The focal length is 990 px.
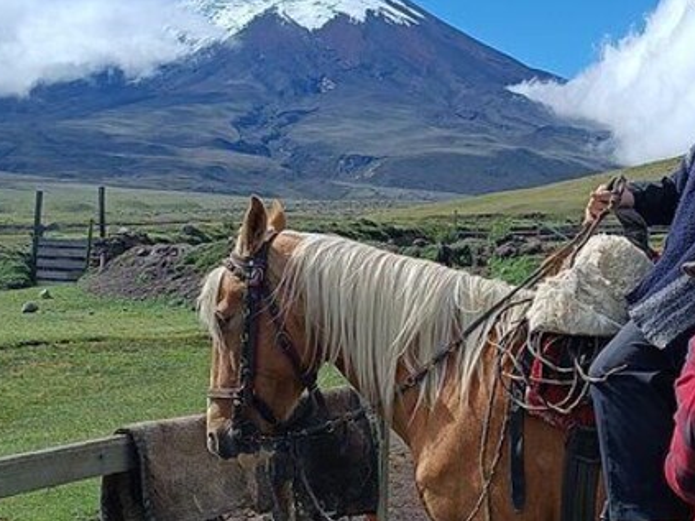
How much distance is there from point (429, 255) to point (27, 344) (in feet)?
36.8

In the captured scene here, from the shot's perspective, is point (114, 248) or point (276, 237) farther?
point (114, 248)

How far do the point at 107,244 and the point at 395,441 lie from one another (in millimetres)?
23762

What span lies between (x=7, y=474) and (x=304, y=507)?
1667mm

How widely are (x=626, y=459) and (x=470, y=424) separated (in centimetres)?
89

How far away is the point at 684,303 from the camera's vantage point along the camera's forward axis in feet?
10.6

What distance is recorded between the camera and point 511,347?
405 centimetres

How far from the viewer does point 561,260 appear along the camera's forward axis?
422cm

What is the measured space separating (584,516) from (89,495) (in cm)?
639

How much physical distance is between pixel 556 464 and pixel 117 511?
2.95 m

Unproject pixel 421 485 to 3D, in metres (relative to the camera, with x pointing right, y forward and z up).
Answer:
(0.32, 4.23, -0.98)

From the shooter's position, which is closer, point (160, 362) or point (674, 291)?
point (674, 291)

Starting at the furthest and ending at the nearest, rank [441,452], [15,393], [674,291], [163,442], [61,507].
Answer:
[15,393] → [61,507] → [163,442] → [441,452] → [674,291]

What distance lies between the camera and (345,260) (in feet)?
15.1

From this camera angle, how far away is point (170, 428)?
230 inches

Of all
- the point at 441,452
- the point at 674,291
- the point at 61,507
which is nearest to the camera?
the point at 674,291

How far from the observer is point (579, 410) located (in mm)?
3753

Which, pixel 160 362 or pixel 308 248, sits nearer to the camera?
pixel 308 248

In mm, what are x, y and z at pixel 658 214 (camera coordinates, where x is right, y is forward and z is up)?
(1401, 4365, 209)

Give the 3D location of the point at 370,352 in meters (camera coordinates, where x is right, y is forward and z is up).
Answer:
(0.11, 4.54, -0.43)

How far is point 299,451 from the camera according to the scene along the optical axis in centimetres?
552

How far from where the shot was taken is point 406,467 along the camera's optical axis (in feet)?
32.7

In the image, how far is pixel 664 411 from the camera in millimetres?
3325
